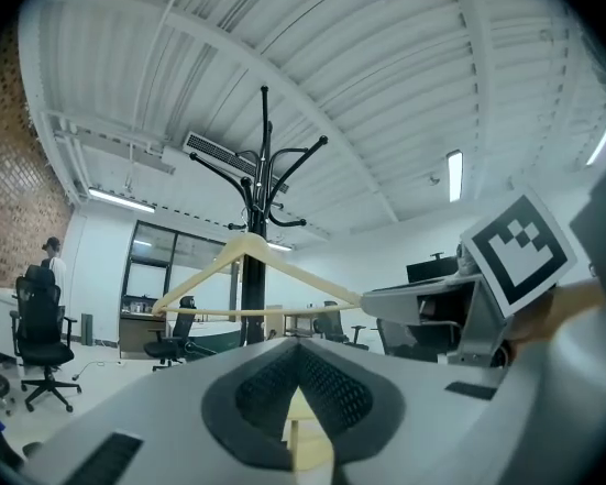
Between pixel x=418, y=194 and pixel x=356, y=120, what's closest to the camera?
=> pixel x=356, y=120
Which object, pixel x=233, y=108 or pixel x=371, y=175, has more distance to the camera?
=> pixel x=371, y=175
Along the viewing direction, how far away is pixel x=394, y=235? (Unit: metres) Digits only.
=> 4.50
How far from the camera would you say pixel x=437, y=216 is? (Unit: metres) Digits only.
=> 3.80
